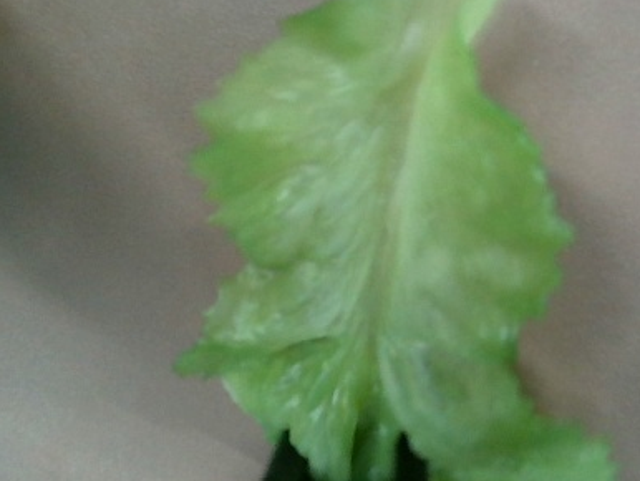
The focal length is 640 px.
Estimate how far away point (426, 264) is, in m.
0.12
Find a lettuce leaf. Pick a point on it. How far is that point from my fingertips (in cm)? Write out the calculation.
Where the fingertips would meet: pixel (356, 468), depth ≈ 16.4 cm
Lettuce leaf: pixel (385, 199), depth ≈ 12.2 cm
Ahead = object depth - fingertip depth = 12.2 - 16.4 = -4.2 cm
Right of the fingertips ≈ 0.8 cm
Down from the fingertips ≈ -6.6 cm
Distance = sqrt(ahead^2 + right^2 + down^2) = sqrt((-4.2)^2 + 0.8^2 + (-6.6)^2) = 7.9 cm
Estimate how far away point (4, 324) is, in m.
0.17
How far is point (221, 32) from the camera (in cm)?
13.9
